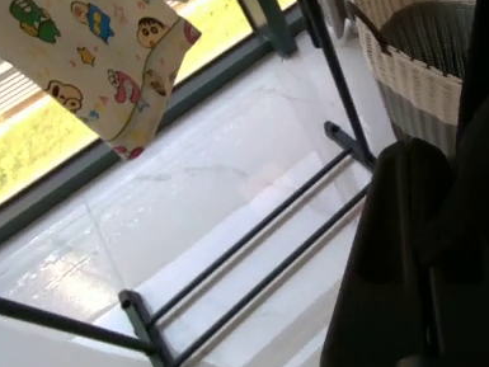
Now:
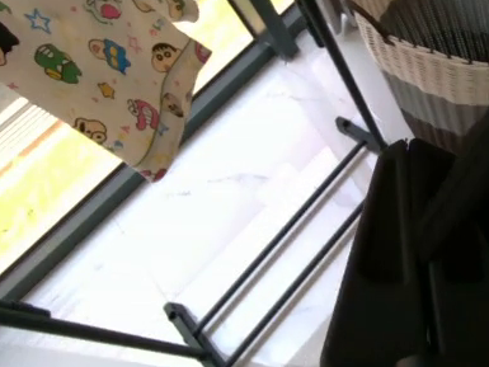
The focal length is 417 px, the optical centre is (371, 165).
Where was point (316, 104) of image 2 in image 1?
[307, 106]
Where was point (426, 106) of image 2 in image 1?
[416, 121]
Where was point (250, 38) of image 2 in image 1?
[250, 30]
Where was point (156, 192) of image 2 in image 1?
[131, 173]
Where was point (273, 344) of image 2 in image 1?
[228, 346]
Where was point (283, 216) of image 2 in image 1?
[258, 215]
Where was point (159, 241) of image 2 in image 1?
[125, 224]
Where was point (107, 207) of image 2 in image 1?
[76, 182]
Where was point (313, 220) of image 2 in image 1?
[287, 222]
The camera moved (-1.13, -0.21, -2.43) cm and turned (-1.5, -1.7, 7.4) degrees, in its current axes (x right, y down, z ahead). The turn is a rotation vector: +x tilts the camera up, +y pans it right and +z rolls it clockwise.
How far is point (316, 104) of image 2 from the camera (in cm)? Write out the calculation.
In image 1: (307, 106)
Lens distortion: small
With the camera's turn undone = (307, 106) rotated by (1.5, 1.7, -7.4) degrees = (312, 103)
Disparity in x = 312 − 316 = -4 px, too small to triangulate
Depth by eye ≈ 135.4 cm
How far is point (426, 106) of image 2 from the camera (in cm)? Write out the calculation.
In image 1: (416, 121)
Lens distortion: small
With the camera's turn undone = (416, 121) rotated by (1.5, 1.7, -7.4) degrees = (422, 104)
Disparity in x = 422 − 426 = -4 px, too small to triangulate
Depth by eye ≈ 96.3 cm
